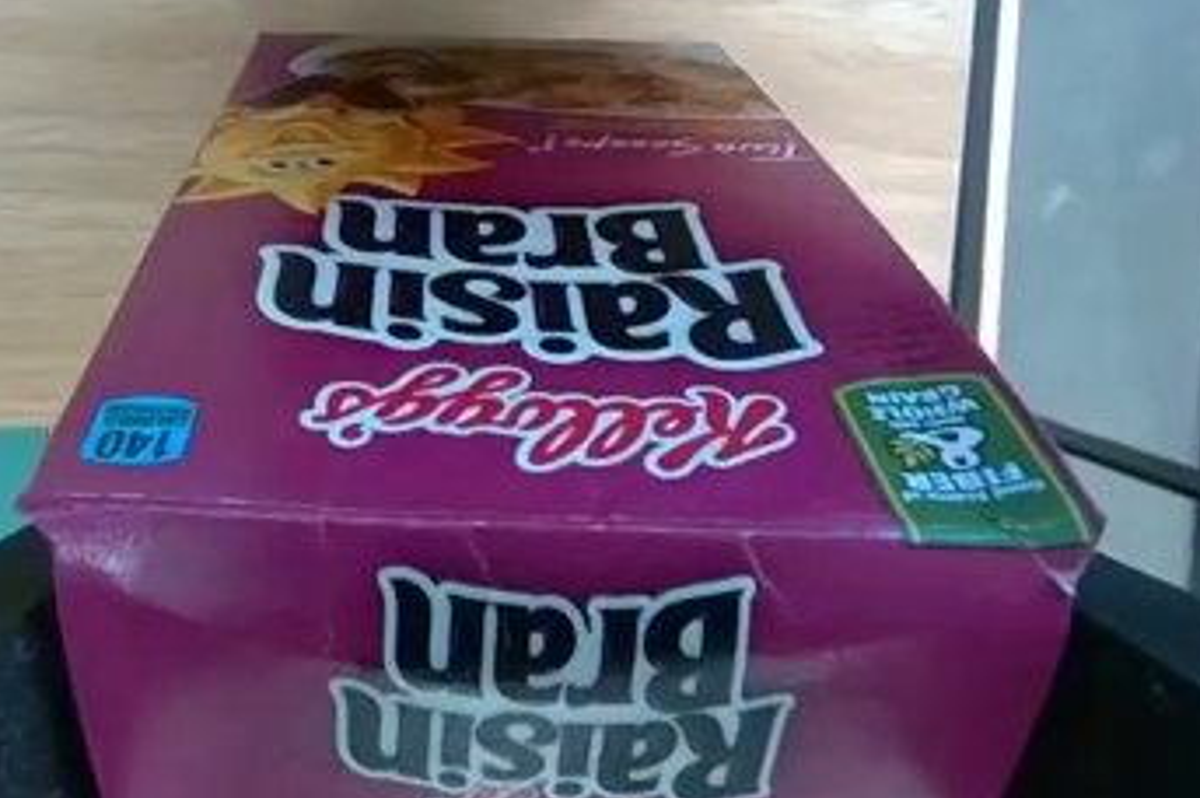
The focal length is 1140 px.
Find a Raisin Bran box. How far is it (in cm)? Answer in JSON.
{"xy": [568, 582], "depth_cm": 7.2}
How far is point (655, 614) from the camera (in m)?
0.073
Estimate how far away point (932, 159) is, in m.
0.234
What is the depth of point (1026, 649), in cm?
7.6
